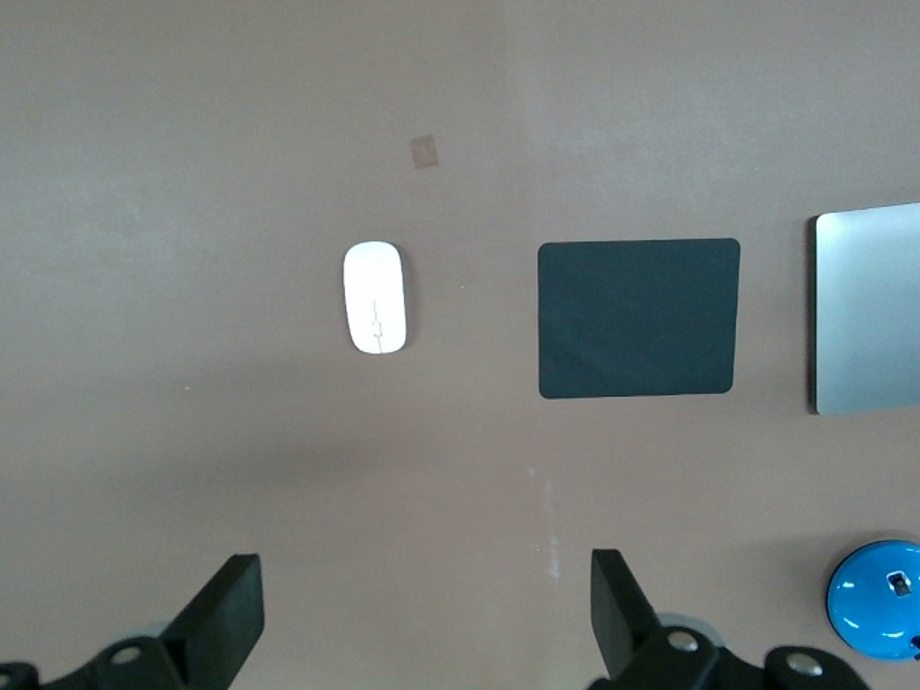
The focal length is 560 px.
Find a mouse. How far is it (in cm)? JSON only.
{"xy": [375, 298], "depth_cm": 56.7}
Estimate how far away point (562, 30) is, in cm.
52.3
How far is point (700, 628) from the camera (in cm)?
64.5
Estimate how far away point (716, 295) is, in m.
0.572
